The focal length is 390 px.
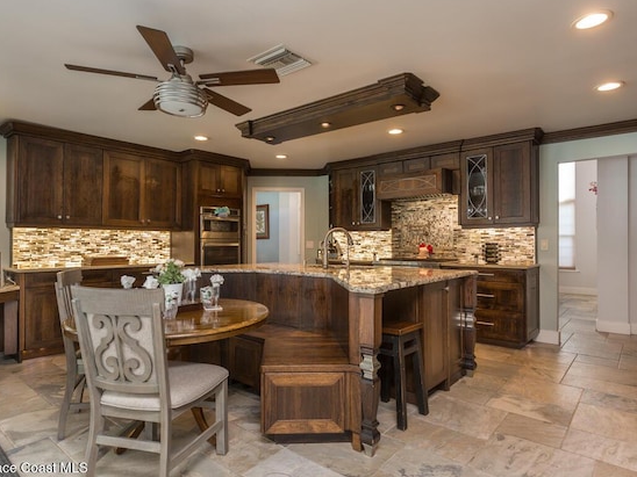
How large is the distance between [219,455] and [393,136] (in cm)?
389

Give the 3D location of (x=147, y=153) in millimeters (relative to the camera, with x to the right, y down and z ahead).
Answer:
(-2284, -1128, 5097)

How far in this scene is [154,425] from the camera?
207 cm

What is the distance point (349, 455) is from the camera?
2166mm

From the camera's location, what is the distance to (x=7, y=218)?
4.07 meters

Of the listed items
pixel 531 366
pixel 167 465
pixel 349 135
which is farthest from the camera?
pixel 349 135

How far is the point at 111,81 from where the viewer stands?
298 cm

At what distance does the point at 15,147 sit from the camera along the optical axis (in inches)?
158

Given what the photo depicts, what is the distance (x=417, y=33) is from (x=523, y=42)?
71 cm

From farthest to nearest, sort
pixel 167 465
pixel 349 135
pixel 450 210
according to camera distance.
pixel 450 210 → pixel 349 135 → pixel 167 465

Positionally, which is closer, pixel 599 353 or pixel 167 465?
pixel 167 465

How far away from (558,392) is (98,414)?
3.22 m

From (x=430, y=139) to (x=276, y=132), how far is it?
210 centimetres

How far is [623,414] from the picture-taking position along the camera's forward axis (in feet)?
8.97

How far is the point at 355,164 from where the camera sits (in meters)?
6.06

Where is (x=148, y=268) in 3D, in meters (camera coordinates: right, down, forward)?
(-2.09, 0.37, 4.69)

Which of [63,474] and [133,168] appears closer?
[63,474]

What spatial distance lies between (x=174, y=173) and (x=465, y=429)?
469 cm

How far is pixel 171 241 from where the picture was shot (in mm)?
5669

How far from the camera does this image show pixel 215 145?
5.11 metres

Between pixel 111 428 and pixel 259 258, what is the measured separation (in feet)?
20.1

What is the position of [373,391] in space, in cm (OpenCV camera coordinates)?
(31, 86, 219)

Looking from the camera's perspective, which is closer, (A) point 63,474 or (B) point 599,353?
(A) point 63,474
